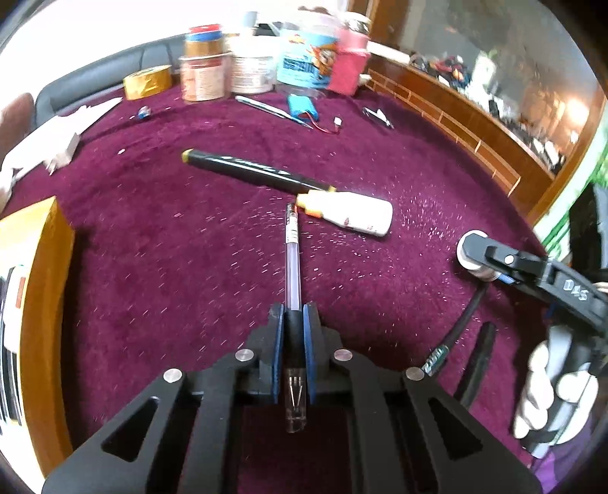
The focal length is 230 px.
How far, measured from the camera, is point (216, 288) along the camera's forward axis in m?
0.139

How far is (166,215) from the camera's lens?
16.7cm

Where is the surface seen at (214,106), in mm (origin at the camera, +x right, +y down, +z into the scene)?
(-118, -218, 294)

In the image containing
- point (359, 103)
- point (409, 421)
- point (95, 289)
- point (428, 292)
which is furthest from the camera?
point (359, 103)

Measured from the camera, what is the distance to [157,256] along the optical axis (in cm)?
14.5

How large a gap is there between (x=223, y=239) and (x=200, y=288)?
1.60 inches

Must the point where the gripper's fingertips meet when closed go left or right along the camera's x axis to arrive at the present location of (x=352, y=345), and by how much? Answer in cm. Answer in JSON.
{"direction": "right", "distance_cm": 3.6}

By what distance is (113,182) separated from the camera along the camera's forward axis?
18.1cm

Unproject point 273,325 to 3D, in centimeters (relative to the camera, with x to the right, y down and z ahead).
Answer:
(-0.9, 3.4, 10.3)

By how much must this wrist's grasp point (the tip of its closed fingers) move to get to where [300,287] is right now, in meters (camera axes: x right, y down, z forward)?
(0.005, -0.012, 0.009)

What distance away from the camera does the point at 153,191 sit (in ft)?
0.590

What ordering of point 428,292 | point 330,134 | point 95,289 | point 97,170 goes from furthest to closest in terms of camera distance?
1. point 330,134
2. point 97,170
3. point 428,292
4. point 95,289

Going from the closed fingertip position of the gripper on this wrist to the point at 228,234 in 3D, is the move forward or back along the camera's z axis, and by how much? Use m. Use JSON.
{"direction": "forward", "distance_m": 0.034}

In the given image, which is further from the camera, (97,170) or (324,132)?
(324,132)

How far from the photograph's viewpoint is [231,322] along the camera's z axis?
129 millimetres

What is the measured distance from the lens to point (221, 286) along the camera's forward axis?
14.1 cm

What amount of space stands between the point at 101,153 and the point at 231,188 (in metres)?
0.209

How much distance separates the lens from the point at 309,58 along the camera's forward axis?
11.15 inches

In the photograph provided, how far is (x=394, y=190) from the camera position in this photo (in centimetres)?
22.8

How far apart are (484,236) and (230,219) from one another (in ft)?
0.636

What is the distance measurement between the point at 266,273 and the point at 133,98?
1.578 ft

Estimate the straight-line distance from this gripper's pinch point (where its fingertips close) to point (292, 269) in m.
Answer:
0.027

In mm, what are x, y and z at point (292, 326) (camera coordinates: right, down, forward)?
(0, 39, 118)

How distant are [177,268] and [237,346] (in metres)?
0.065

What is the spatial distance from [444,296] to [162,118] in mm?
402

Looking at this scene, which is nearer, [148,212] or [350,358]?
[350,358]

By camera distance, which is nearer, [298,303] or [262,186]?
[298,303]
